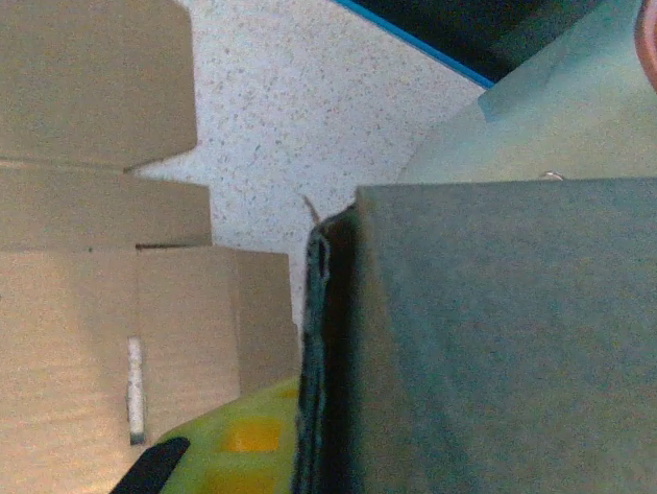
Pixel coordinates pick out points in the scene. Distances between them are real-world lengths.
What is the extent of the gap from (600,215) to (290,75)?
31.2 centimetres

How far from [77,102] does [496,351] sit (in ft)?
0.944

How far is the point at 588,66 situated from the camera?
0.686 ft

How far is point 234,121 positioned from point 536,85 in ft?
0.672

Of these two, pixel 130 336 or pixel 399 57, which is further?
pixel 399 57

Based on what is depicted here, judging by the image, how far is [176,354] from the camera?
244 mm

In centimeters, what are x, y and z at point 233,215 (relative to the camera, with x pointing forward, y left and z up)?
(28.4, 6.7, 2.2)

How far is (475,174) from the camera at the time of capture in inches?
11.09

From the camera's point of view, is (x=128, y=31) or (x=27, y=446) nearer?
(x=27, y=446)

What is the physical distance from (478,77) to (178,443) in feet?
1.657

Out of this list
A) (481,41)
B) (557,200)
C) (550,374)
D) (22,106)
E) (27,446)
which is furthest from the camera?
(481,41)

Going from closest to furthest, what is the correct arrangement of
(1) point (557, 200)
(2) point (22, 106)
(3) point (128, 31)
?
(1) point (557, 200) → (2) point (22, 106) → (3) point (128, 31)

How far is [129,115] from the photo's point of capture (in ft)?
0.869

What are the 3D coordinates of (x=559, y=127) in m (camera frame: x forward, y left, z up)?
(0.226, -0.129, 0.067)

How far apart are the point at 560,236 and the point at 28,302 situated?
25.2 centimetres

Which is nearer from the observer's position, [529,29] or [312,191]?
[312,191]

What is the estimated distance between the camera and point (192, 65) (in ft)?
0.971

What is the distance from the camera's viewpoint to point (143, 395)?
0.231 metres

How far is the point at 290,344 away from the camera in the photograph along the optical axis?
11.02 inches

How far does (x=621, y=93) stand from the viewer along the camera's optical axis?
0.644 ft

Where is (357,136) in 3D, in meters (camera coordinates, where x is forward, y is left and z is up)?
(0.356, -0.025, 0.097)

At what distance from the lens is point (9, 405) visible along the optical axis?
20.2cm

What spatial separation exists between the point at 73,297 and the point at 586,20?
34.8 centimetres
